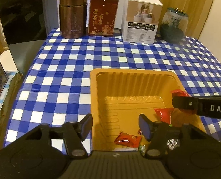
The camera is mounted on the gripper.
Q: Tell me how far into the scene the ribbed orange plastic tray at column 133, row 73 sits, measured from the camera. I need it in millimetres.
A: 279 millimetres
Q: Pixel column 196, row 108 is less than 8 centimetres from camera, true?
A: no
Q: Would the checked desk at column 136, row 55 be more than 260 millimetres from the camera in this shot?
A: yes
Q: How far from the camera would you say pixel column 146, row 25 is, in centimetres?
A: 43.5 centimetres
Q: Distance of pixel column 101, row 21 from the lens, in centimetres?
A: 45.2 centimetres
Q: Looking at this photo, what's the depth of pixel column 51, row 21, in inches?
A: 24.8 inches
